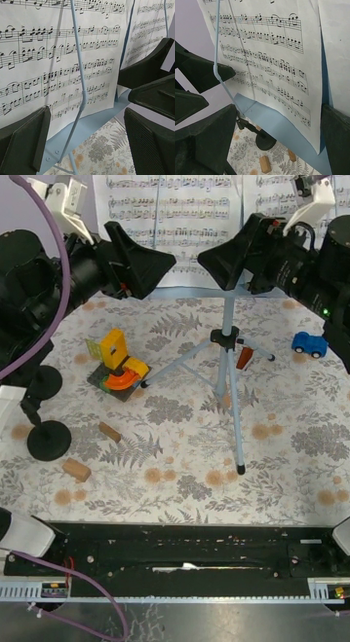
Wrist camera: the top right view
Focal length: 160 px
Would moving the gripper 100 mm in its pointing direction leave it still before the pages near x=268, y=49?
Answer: No
